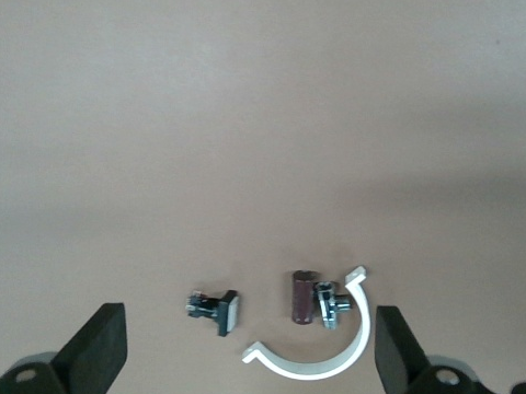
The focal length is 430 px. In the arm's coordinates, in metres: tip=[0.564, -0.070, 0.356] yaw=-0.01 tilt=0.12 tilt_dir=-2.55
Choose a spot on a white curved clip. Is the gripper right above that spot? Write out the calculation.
White curved clip: at (289, 369)
Spot straight below the gripper: (298, 173)
Gap right in the image ≈ -0.014 m
Gap up in the image ≈ -0.259 m
Image right, in the arm's axes = (cos(yaw), sin(yaw)) = (cos(-0.01), sin(-0.01)) = (1.000, -0.010)
Image up, in the arm's axes = (-sin(yaw), cos(yaw)) = (0.010, 1.000)
Move = gap right × image right + gap up × image up = -0.014 × (1.000, -0.010) + (-0.259) × (0.010, 1.000) = (-0.017, -0.259) m
Goal = tip + move = (0.564, -0.070) + (-0.017, -0.259) = (0.547, -0.329) m
Distance to move = √((-0.017)² + (-0.259)²) = 0.260 m
Lined up (within 0.02 m)? 0.260 ≥ 0.02, so no
